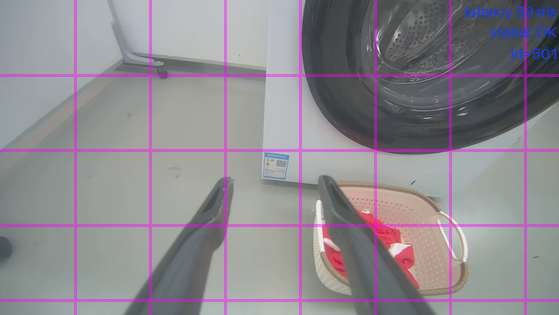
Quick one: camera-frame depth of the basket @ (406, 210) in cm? 53.8 cm.
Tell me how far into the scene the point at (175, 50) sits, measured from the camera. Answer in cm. 101.0 cm.
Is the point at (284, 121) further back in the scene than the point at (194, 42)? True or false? False.
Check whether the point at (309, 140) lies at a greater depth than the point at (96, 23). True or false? False.
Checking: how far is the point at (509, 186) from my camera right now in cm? 75.4 cm.
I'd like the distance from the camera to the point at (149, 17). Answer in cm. 90.2 cm.
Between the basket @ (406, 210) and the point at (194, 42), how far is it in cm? 108.9 cm.
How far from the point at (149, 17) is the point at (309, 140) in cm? 96.1 cm.
